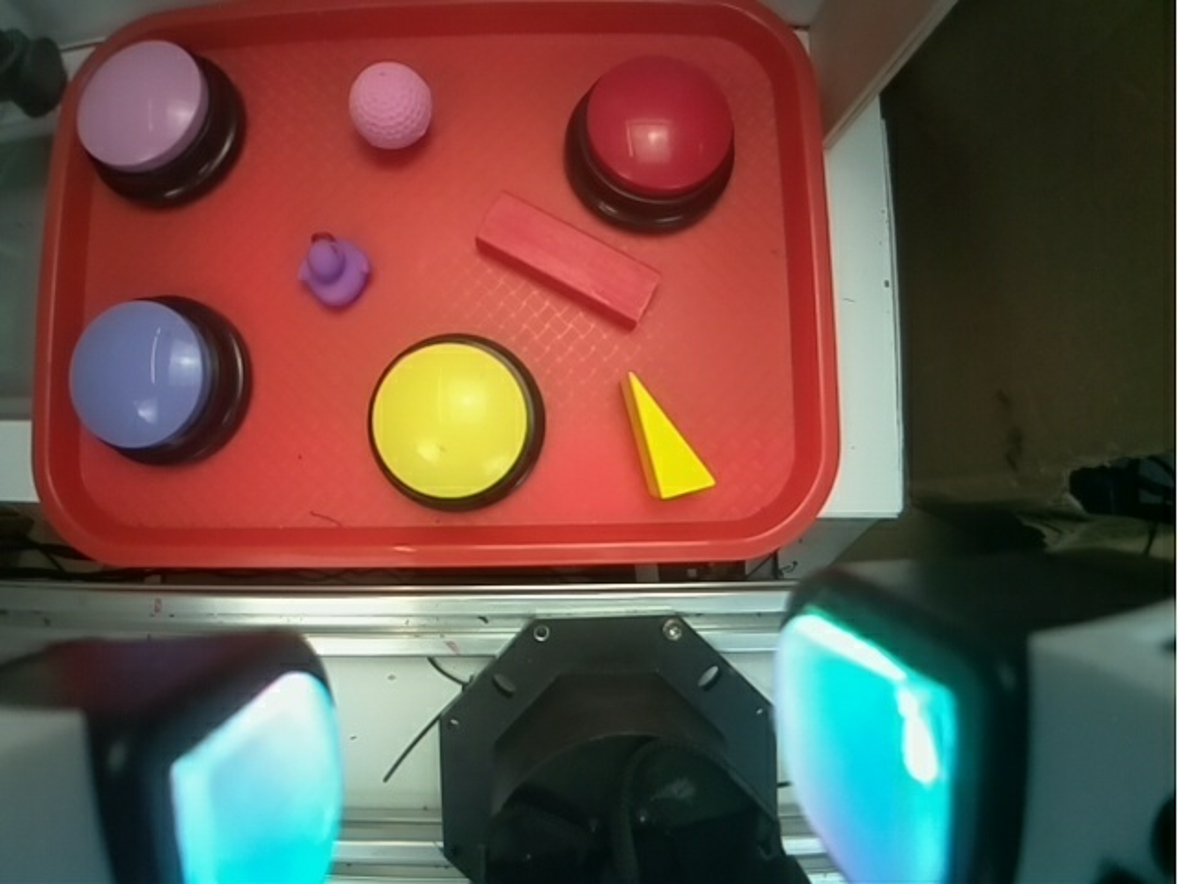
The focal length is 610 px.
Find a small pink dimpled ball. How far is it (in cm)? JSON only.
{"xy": [389, 104], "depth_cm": 27.8}
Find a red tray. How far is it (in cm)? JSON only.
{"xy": [773, 477], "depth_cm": 30.8}
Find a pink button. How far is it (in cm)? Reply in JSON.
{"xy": [153, 116], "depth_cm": 27.7}
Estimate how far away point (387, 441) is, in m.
0.27
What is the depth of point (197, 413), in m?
0.28
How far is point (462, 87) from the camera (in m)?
0.32
